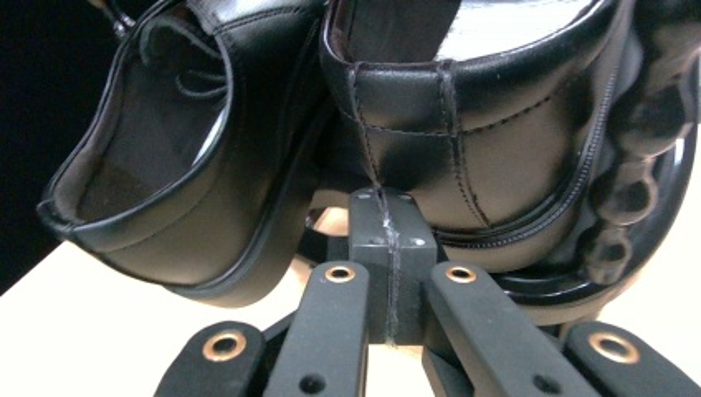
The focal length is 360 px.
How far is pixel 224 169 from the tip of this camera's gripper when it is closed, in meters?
0.073

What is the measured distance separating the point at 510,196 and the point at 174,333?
1.031ft

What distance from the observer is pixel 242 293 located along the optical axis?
18.1 cm

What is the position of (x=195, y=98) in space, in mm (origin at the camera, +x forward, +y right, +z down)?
(201, -86, -56)

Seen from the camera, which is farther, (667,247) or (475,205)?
(667,247)

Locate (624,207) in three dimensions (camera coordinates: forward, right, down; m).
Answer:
(0.110, 0.085, 0.003)

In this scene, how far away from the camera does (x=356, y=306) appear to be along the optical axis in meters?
0.063

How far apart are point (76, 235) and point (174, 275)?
4.2 cm

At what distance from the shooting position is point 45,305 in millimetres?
398

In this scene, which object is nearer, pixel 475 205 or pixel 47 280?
pixel 475 205

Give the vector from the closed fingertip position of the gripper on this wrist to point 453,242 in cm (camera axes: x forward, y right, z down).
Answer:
(1.4, 2.8, 0.9)

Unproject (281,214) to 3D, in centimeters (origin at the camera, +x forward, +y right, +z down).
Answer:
(18.7, -3.5, 0.8)

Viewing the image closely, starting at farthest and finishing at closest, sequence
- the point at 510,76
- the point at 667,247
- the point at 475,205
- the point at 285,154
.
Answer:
the point at 667,247 → the point at 285,154 → the point at 475,205 → the point at 510,76

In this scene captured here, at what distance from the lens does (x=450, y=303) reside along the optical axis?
6.5 centimetres

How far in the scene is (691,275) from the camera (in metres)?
0.217

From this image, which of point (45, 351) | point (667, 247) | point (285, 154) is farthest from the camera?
point (45, 351)

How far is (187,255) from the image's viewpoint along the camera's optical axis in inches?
6.02

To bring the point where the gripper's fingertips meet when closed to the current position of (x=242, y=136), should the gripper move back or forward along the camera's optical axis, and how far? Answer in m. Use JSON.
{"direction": "forward", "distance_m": 0.041}

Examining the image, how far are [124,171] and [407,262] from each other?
0.162 m

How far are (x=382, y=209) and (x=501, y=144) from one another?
4.1cm

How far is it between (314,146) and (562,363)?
6.50 inches

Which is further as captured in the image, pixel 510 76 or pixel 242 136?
pixel 242 136

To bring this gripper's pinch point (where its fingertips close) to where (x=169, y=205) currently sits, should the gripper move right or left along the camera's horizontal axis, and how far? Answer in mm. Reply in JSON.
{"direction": "left", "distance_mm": 77}

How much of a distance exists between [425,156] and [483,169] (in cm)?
2.8

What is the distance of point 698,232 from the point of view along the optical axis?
0.760 ft

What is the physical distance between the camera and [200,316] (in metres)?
0.317

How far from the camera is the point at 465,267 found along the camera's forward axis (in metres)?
0.076
